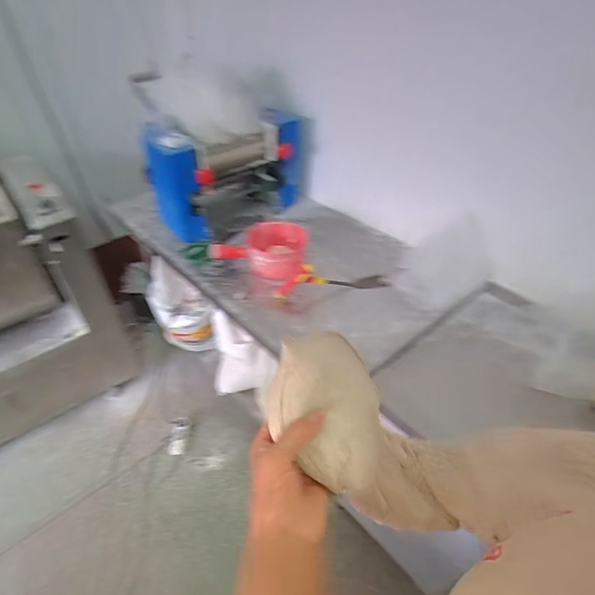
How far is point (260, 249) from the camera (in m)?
1.083
